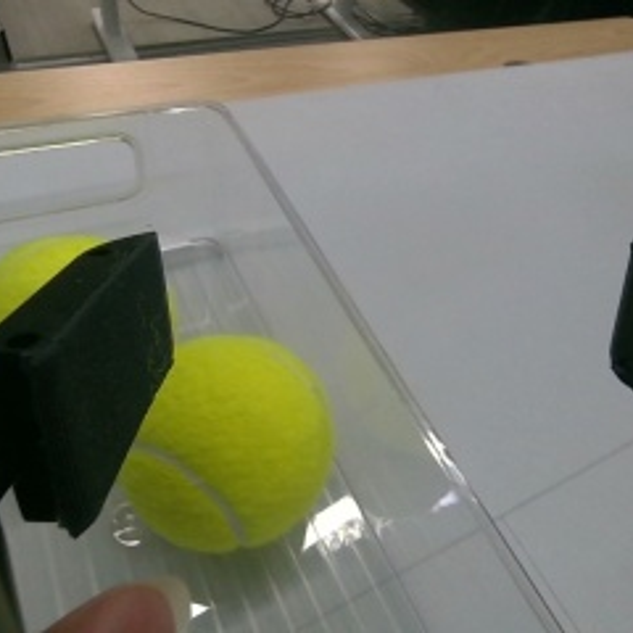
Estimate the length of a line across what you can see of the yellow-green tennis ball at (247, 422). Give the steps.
Physical span ~ 6.4 cm
Edges: (192, 546), (282, 347)
Span in the image = sqrt((282 - 192)**2 + (546 - 347)**2) = 218 px
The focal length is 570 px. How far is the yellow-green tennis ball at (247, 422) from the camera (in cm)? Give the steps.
Depth = focal length * physical span / span in the image = 570 * 6.4 / 218 = 16.7 cm
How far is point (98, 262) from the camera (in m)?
0.088
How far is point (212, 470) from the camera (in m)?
0.157
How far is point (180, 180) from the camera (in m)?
0.260
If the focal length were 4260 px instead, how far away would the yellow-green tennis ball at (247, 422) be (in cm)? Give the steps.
Depth = focal length * physical span / span in the image = 4260 * 6.4 / 218 = 125.1 cm
